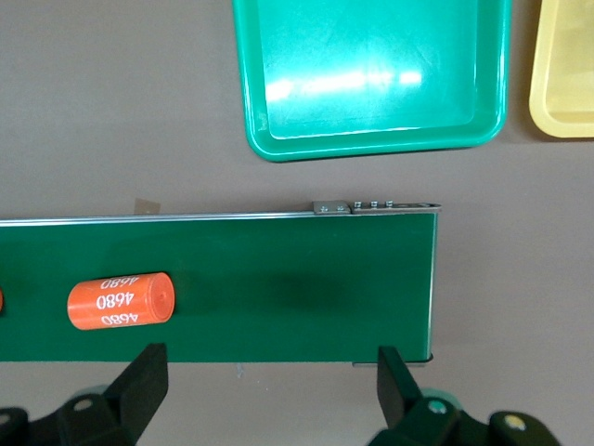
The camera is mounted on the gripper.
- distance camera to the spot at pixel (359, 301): 34.2 cm
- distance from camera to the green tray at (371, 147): 35.4 cm
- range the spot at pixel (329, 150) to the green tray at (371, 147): 4.2 cm
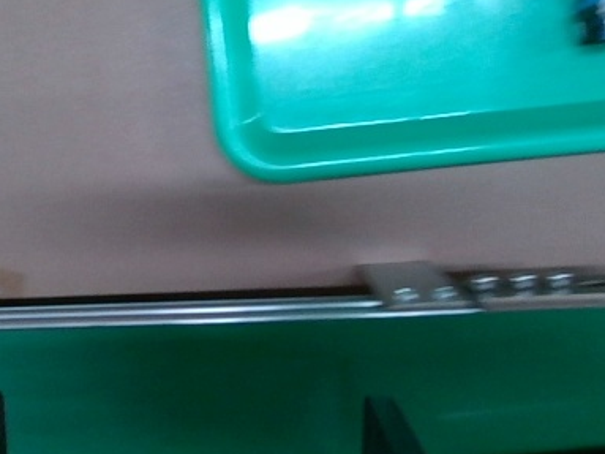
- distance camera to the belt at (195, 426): 24.9 cm
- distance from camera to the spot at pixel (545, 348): 24.8 cm
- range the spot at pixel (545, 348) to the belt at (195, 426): 14.0 cm
